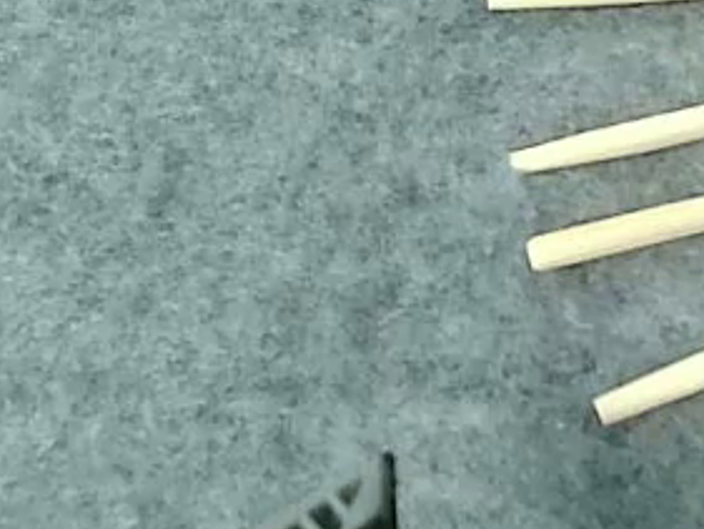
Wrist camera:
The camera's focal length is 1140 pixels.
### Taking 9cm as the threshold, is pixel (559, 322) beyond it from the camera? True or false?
true

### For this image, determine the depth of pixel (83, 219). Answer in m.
The range from the camera to pixel (83, 219) is 0.169m.

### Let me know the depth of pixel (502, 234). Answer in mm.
The estimated depth of pixel (502, 234) from the camera is 159mm.

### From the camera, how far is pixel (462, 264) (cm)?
In camera coordinates, pixel (462, 264) has a depth of 15.9cm.

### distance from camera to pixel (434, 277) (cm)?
Relative to the camera, pixel (434, 277) sits at a depth of 15.9cm.

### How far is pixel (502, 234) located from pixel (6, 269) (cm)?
The actual distance between pixel (502, 234) and pixel (6, 269) is close to 7.0cm.

